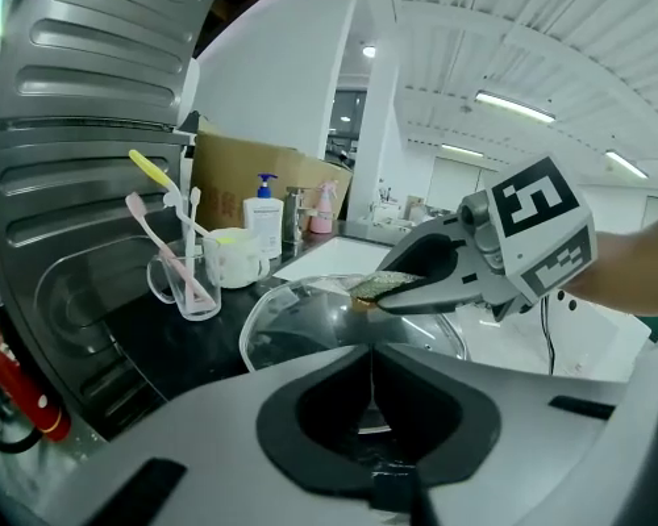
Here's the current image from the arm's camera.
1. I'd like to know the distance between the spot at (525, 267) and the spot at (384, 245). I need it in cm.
69.4
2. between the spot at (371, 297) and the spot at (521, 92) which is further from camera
spot at (521, 92)
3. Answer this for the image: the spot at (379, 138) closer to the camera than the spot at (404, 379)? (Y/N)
N
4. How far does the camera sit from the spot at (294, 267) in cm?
49.6
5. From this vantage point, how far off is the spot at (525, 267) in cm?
8.2
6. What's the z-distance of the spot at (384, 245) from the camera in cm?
76.4
